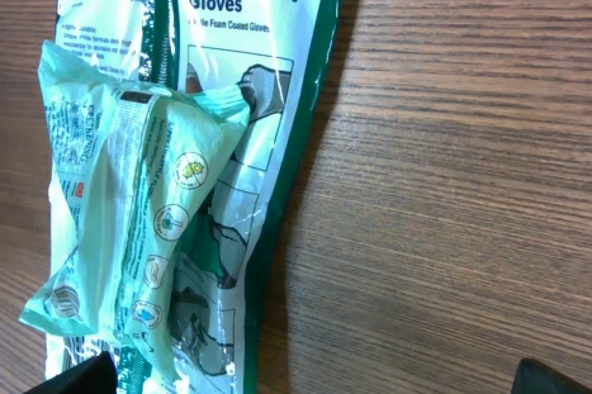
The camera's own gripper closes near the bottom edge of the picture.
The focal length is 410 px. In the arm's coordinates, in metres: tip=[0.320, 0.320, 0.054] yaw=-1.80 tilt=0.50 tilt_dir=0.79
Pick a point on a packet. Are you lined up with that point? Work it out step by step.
Packet: pixel (249, 43)
Where the gripper would land: (387, 293)
Error right in the picture ~ -0.049 m
Error up in the picture ~ 0.089 m
Picture right, in the arm's axes = (cos(yaw), sin(yaw)) = (cos(-1.80), sin(-1.80)) = (-0.227, -0.974)
Picture up, in the arm's axes = (-sin(yaw), cos(yaw)) = (0.974, -0.227)
Move = error right * picture right + error up * picture up = -0.049 * (-0.227, -0.974) + 0.089 * (0.974, -0.227) = (0.098, 0.028) m
Goal = tip + move = (0.320, 0.320) + (0.098, 0.028) = (0.418, 0.348) m
Distance to move = sqrt(0.098**2 + 0.028**2) = 0.102 m
Lined up (within 0.02 m)? 0.102 >= 0.02, so no
